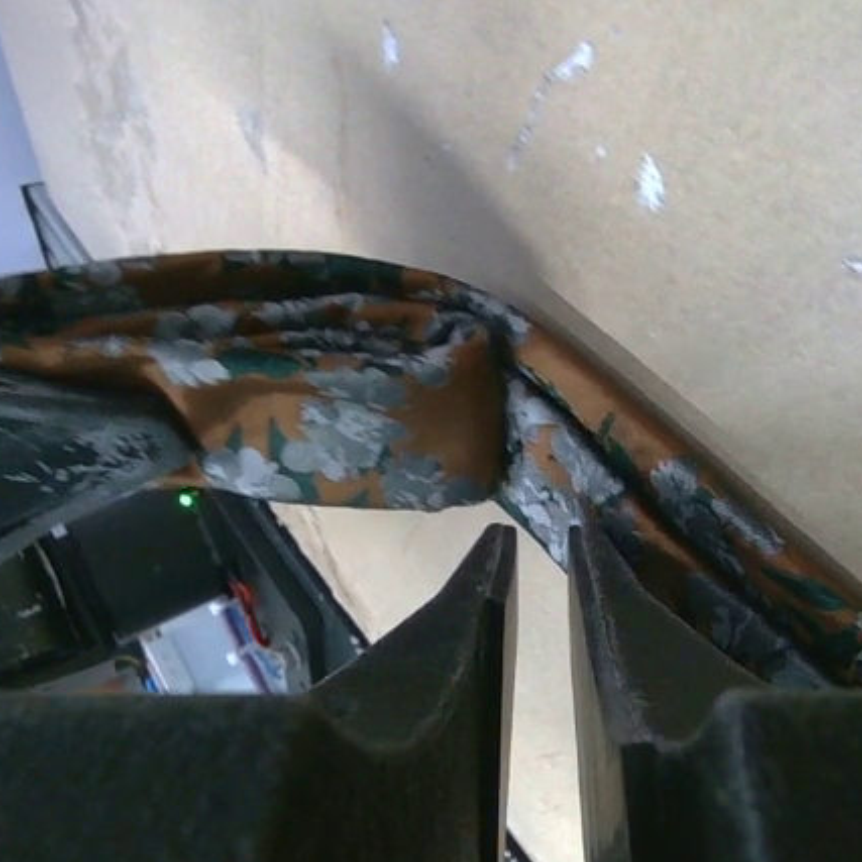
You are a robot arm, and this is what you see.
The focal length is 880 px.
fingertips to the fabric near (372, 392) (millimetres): 37
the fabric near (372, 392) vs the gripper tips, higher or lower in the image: higher
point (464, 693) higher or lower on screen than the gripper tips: lower
